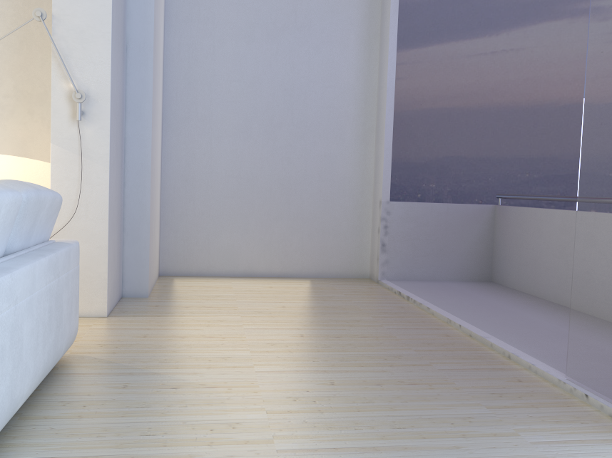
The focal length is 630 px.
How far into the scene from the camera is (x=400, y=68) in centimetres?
967

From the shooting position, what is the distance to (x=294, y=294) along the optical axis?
16.9 feet

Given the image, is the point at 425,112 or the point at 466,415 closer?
the point at 466,415

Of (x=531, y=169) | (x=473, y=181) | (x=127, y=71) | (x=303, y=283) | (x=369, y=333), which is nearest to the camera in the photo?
(x=369, y=333)

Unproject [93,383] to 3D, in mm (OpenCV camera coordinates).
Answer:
(-911, 662, 2714)

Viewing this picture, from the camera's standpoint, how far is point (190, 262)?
5976 mm

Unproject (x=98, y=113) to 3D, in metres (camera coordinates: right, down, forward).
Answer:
(-1.29, -0.72, 3.94)

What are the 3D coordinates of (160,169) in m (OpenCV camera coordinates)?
(-1.32, -0.54, 5.76)

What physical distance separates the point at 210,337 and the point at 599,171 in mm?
2198

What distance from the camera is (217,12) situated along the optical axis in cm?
586

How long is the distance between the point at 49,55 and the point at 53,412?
9.99ft

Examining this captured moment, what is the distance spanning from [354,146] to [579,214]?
3484 millimetres

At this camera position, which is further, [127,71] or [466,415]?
[127,71]

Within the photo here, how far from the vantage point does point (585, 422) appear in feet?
8.01

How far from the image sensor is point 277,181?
19.9 ft

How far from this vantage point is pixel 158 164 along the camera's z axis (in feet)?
18.0

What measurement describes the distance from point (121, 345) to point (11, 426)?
114cm

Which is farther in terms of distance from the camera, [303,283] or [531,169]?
[531,169]

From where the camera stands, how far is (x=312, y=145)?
6080 mm

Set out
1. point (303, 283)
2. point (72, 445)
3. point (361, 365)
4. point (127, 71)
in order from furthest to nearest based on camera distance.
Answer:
1. point (303, 283)
2. point (127, 71)
3. point (361, 365)
4. point (72, 445)

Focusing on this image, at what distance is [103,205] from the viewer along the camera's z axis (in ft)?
13.1

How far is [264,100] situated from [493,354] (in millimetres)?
3471

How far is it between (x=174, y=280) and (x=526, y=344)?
3.23 metres
